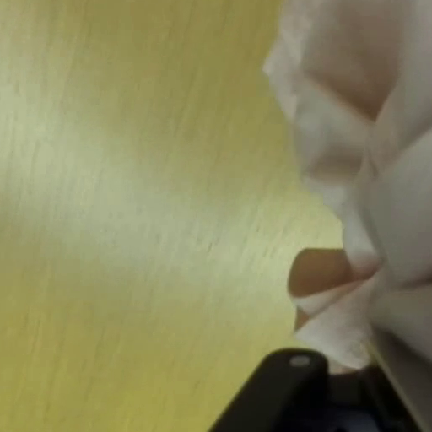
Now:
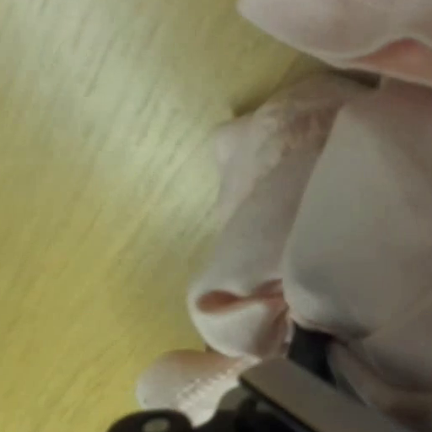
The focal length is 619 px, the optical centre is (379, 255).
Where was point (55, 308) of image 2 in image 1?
[248, 125]
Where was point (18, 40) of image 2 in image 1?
out of view
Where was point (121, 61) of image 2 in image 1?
out of view
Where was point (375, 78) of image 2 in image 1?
out of view
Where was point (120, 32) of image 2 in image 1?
out of view
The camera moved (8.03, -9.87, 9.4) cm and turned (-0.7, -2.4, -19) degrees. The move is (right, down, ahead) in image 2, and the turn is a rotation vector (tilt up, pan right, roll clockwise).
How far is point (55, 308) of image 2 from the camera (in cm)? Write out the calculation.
Same point in image 1: (248, 125)
Lens distortion: small
Corrected for the turn = (248, 125) rotated by (0.7, 2.4, 19) degrees = (324, 87)
Shift in x = 324 - 55 = 269 px
Pixels from centre = 324 - 379 = -55 px
Depth = (focal length × move right - pixels from centre × move ahead) / shift = (619 × 8.03 - (-55) × 9.4) / 269 = (4970.57 - (-517)) / 269 = 5487.57 / 269 = 20.4 cm
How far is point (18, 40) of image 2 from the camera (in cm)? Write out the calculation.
Same point in image 1: out of view, so can't triangulate
Estimated depth ≈ 15.1 cm
